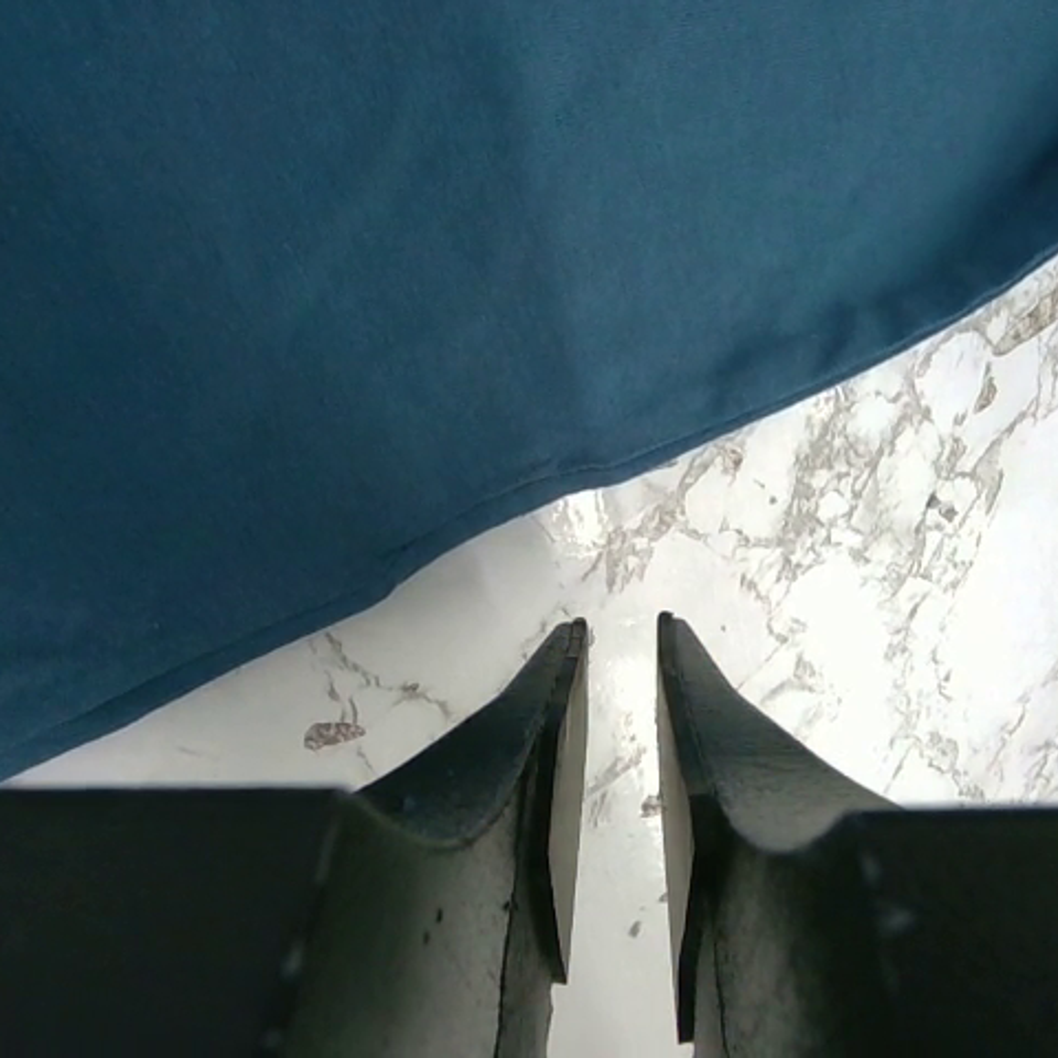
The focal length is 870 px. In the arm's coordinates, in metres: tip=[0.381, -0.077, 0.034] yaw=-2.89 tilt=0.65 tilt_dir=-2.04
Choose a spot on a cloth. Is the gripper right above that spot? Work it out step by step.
Cloth: pixel (294, 292)
Going straight down, the gripper lands at: (560, 581)
Gap right in the image ~ -0.043 m
Gap up in the image ~ 0.059 m
Image right, in the arm's axes = (cos(yaw), sin(yaw)) = (cos(-2.89), sin(-2.89)) = (-0.969, -0.249)
Image up, in the arm's axes = (-sin(yaw), cos(yaw)) = (0.249, -0.969)
Move = gap right * image right + gap up * image up = -0.043 * (-0.969, -0.249) + 0.059 * (0.249, -0.969) = (0.056, -0.046) m
Target = tip + move = (0.381, -0.077) + (0.056, -0.046) = (0.437, -0.123) m
Length of the move = sqrt(0.056**2 + (-0.046)**2) = 0.072 m
Lined up (within 0.02 m)? 0.072 >= 0.02, so no
